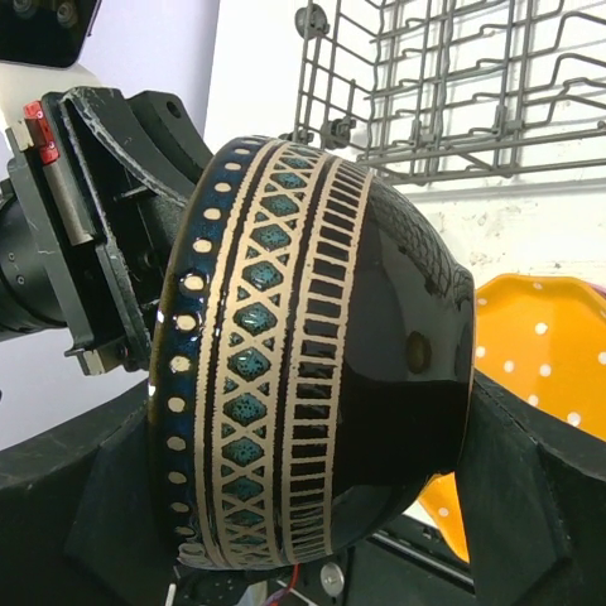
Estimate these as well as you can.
Seen from the camera, which is farther off, the dish rack located at (458, 89) or the dark bowl located at (309, 373)?
(a) the dish rack
(b) the dark bowl
(a)
Jaw opening for the dark bowl located at (309, 373)?
(a) 0.02 m
(b) 0.07 m
(c) 0.12 m
(d) 0.04 m
(b)
